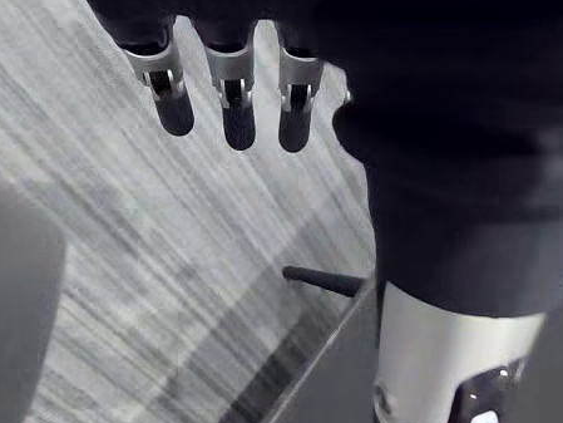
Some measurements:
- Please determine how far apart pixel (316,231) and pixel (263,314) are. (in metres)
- That's roughly 0.204 m.
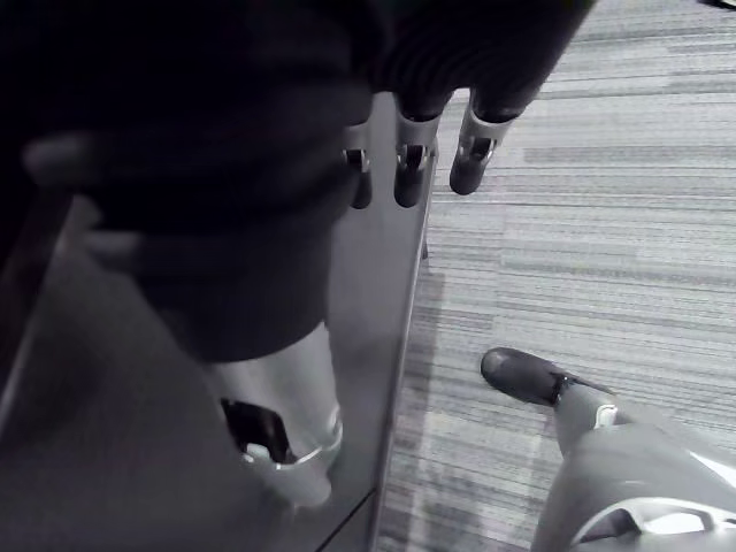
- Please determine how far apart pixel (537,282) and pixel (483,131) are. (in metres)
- That's roughly 0.533 m.
